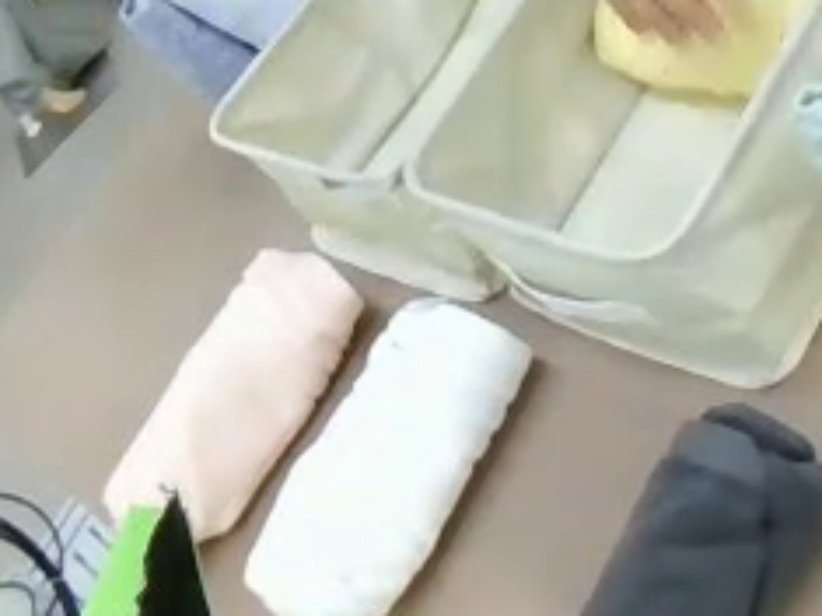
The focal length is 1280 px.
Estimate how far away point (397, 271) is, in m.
0.89
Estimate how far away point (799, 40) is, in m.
0.63
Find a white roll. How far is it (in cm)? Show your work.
Pixel: (365, 505)
Edge pixels: (319, 434), (454, 509)
Span in the image = √((454 − 319)² + (509 − 434)²) = 154 px
Actual span ≈ 9.0 cm
Depth = focal length × actual span ÷ span in the image = 1280 × 9.0 ÷ 154 = 74.8 cm
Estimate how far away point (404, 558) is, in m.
0.69
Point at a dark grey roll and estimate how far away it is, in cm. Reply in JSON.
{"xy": [732, 516], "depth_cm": 56.6}
